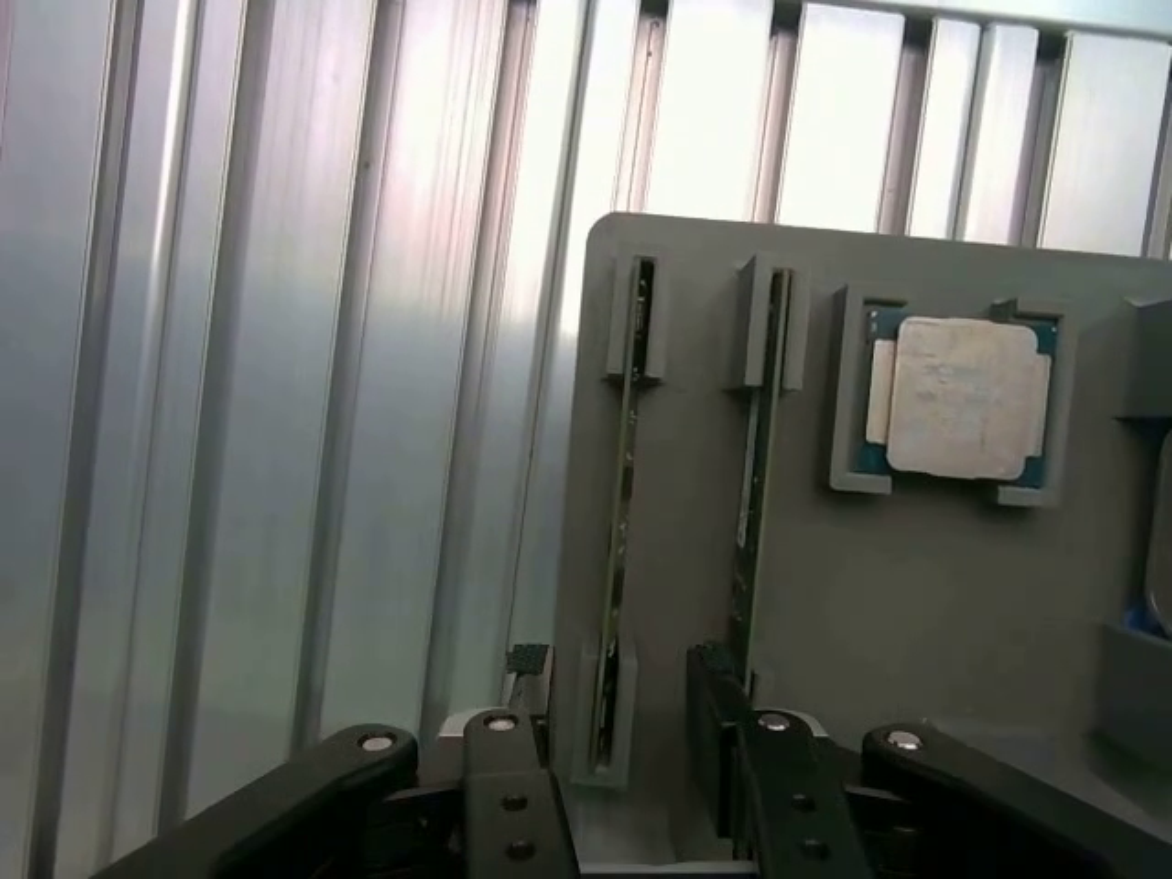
Can I get the width of the square silver processor near [958, 396]?
4 centimeters.
Give the depth of the grey holder tray near [879, 605] relative to the camera.
21 centimeters.
What depth does the camera see the ram near [623, 478] at?
20 centimeters.
Tell me the distance between the camera and the square silver processor near [958, 396].
20 centimeters.
